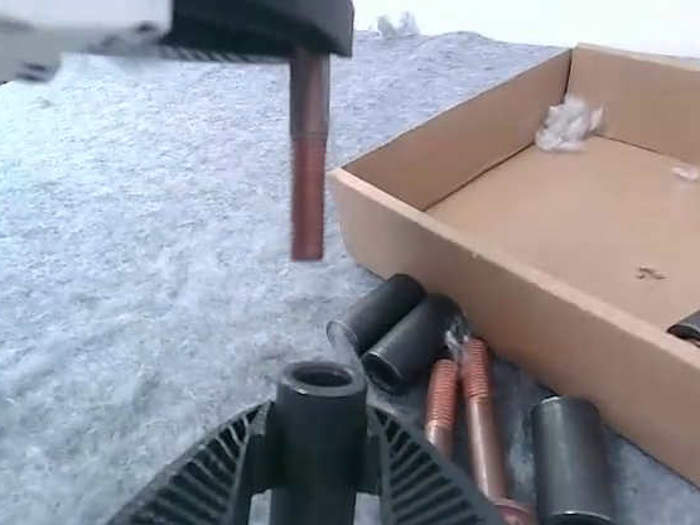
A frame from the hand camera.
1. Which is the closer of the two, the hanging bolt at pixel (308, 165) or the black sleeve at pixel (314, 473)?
black sleeve
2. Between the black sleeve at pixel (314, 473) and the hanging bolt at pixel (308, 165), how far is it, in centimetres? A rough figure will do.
7
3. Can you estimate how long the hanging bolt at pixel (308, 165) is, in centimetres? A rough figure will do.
5
